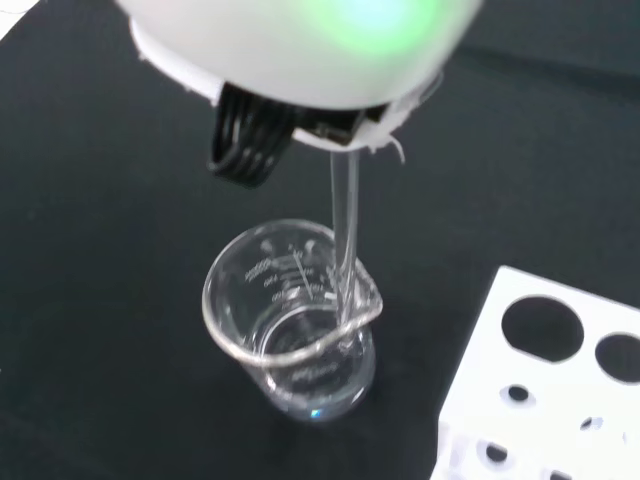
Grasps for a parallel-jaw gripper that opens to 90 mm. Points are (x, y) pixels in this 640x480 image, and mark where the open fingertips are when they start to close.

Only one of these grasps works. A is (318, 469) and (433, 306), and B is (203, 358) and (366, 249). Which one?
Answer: B

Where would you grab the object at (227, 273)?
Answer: [[203, 356], [383, 271]]

